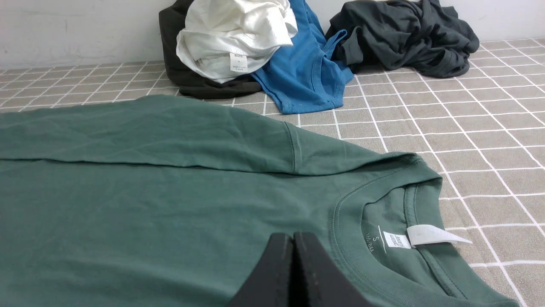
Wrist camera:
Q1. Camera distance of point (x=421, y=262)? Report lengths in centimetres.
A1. 29.2

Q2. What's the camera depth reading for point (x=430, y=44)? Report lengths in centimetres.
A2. 62.9

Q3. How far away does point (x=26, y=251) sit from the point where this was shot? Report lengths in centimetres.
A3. 33.5

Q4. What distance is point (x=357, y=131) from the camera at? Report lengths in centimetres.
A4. 47.8

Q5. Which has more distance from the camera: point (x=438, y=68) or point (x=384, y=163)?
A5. point (x=438, y=68)

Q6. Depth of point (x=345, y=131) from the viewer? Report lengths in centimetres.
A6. 48.0

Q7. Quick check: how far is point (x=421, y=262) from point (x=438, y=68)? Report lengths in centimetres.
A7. 39.8

